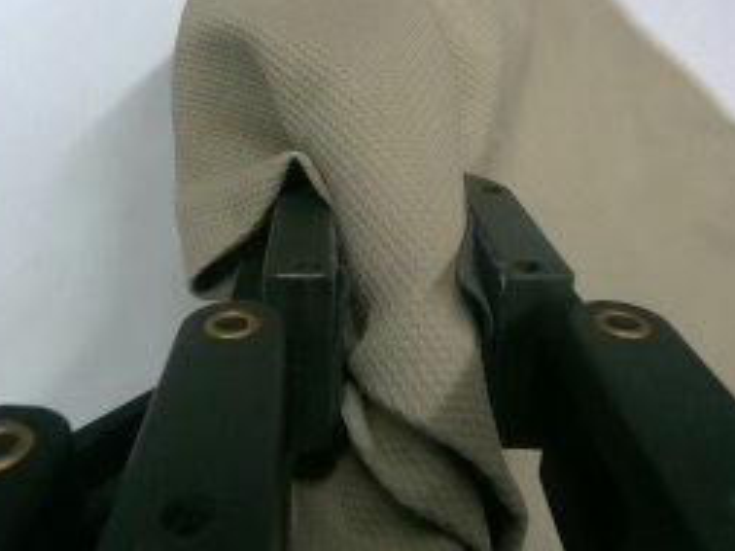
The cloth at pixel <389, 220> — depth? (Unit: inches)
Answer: 3.6 in
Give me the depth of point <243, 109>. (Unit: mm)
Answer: 109 mm
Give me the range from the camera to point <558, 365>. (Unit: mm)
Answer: 80 mm
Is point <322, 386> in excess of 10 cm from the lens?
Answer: no
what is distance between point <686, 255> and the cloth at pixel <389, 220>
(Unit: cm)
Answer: 11.6 cm
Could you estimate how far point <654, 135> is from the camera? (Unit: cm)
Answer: 18.6 cm
